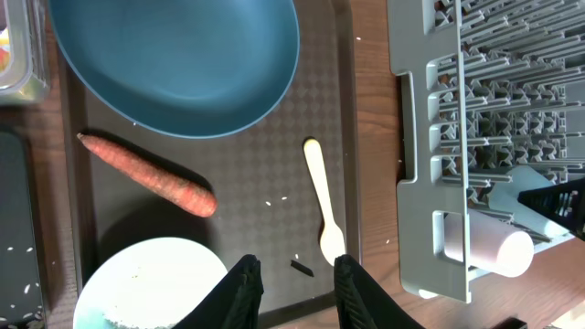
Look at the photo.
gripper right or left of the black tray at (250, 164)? right
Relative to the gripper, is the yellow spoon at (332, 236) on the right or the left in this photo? right
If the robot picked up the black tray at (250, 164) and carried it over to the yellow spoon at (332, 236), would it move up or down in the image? down
